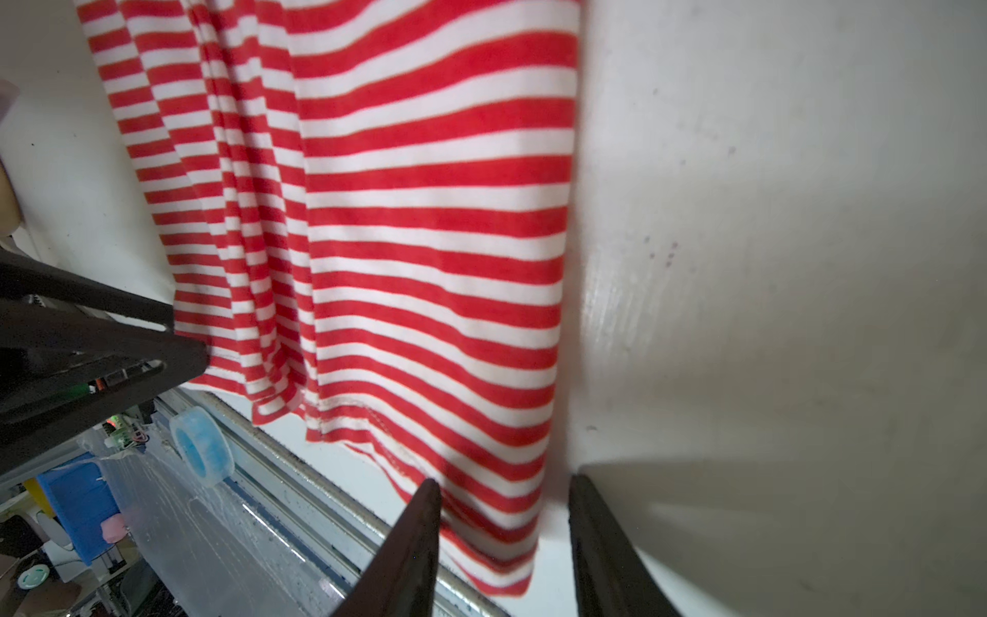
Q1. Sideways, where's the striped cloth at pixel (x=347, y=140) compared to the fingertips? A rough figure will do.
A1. Something like 4 centimeters to the left.

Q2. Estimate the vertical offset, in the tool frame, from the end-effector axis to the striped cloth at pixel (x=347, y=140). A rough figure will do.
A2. You'd move 8 centimeters up.

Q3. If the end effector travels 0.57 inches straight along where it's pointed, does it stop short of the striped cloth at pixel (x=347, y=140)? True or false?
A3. true

